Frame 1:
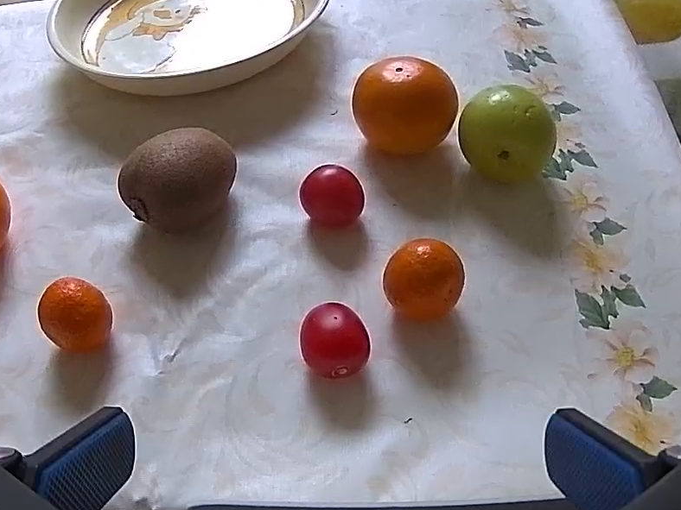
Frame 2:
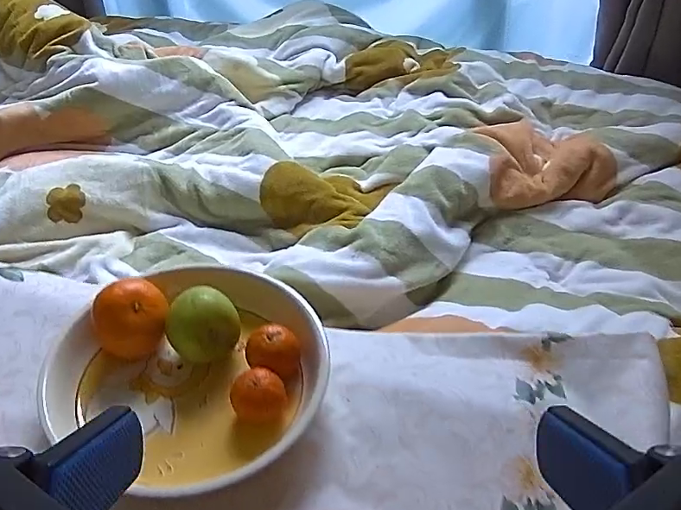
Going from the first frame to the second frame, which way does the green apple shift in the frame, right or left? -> left
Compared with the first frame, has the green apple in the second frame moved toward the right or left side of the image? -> left
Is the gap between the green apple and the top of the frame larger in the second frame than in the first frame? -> yes
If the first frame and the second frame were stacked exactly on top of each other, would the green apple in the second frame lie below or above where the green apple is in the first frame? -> below
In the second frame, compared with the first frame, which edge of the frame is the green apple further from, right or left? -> right
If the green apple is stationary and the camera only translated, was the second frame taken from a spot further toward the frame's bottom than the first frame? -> no
